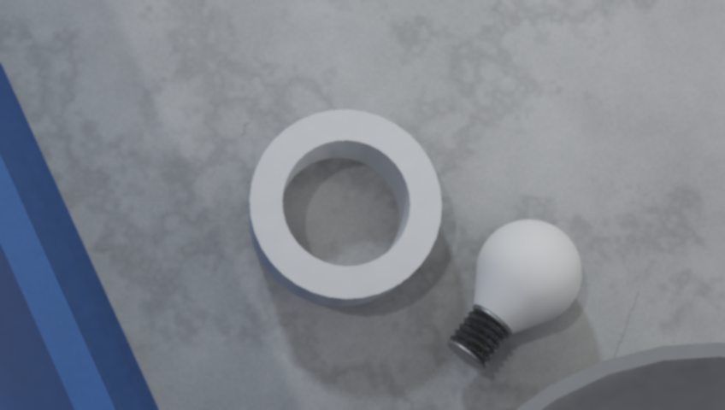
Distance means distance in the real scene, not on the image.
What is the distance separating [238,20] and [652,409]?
0.148 metres

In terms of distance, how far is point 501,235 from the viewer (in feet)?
0.920

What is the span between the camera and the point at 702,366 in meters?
0.247

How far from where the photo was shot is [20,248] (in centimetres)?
16.7

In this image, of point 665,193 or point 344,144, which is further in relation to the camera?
point 665,193

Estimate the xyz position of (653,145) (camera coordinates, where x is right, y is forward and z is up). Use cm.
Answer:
(8.1, 31.1, 1.7)

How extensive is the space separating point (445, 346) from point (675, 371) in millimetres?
65

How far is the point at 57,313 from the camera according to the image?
0.166 metres

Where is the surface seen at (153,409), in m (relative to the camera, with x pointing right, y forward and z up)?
(-0.048, 0.258, -0.047)

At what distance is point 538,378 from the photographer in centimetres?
29.4

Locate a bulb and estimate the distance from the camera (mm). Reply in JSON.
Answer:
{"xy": [517, 287], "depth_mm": 274}

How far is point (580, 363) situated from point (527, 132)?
0.064 metres

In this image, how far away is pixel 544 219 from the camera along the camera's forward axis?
30.3 centimetres

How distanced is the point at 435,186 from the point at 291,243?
0.039 metres

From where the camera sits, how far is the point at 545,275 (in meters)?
0.273

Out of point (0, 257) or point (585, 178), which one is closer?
point (0, 257)

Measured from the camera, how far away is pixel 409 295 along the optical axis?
295mm
